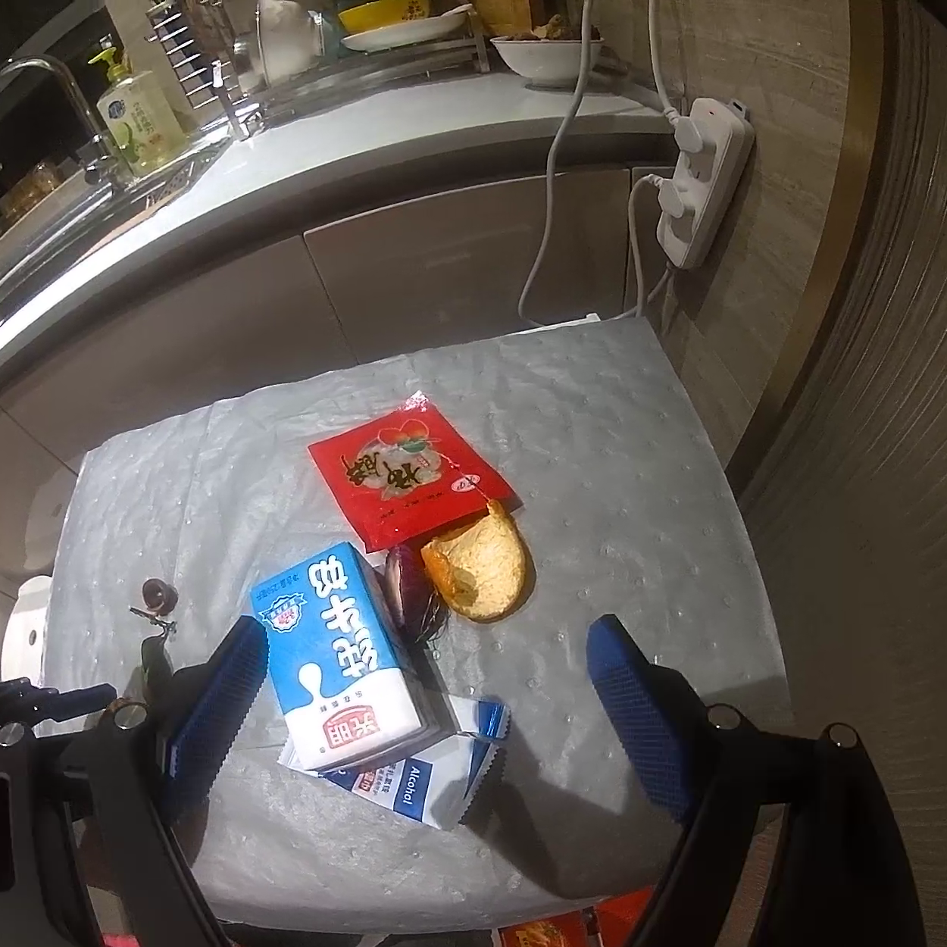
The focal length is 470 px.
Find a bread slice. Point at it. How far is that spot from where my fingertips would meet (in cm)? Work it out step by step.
Where the fingertips would meet: pixel (429, 628), depth ≈ 12.9 cm
Bread slice: pixel (485, 569), depth ≈ 25.2 cm
Ahead = object depth - fingertip depth = 25.2 - 12.9 = 12.3 cm
Right of the fingertips ≈ 3.1 cm
Down from the fingertips ≈ 0.2 cm
Distance = √(ahead² + right² + down²) = √(12.3² + 3.1² + 0.2²) = 12.7 cm
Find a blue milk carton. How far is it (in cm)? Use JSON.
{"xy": [345, 652], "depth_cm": 21.2}
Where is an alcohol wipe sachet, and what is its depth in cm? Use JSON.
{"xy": [420, 781], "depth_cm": 20.2}
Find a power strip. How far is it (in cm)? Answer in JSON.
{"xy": [704, 182], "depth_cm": 24.7}
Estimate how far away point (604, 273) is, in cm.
40.4
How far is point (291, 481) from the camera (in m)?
0.326
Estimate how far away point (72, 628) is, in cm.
30.7
